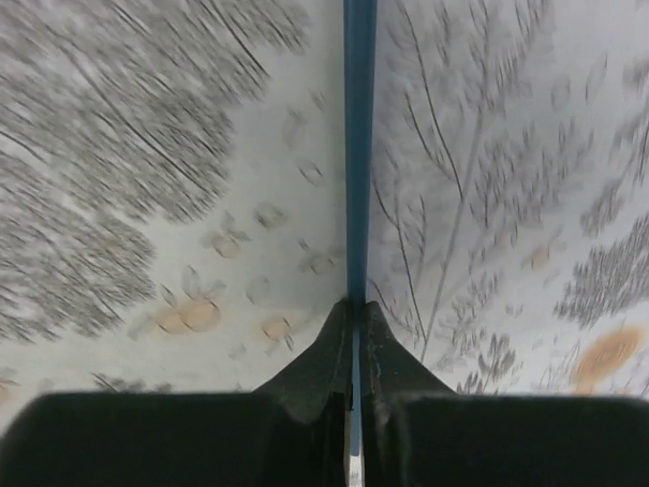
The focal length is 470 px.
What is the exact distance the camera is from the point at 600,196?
15.0 cm

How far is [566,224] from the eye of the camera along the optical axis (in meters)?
0.15

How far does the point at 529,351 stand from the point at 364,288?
98 millimetres

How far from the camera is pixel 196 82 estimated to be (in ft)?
0.32

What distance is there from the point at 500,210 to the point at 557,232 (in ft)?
0.10

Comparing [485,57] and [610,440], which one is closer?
[610,440]

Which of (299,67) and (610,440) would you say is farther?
(299,67)

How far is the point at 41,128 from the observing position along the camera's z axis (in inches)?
3.76

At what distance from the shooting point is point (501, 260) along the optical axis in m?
0.15

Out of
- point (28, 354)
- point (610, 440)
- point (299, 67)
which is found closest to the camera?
point (610, 440)

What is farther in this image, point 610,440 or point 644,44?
point 644,44

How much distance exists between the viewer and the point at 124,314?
0.13m

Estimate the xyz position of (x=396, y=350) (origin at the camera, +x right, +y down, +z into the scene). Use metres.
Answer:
(0.016, 0.023, 0.099)

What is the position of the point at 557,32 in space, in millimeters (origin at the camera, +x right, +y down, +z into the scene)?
(58, -52, 111)

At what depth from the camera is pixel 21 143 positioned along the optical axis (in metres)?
0.10

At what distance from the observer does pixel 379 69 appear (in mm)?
106

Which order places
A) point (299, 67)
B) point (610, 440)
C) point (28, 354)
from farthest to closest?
point (28, 354)
point (299, 67)
point (610, 440)

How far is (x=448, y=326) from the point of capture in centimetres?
16.9

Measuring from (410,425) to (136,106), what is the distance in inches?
3.50

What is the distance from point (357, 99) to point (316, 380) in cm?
6.3

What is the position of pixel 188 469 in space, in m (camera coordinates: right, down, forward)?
(-0.009, 0.015, 0.031)

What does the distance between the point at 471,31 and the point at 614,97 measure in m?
0.05

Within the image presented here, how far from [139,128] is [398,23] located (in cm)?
6.0
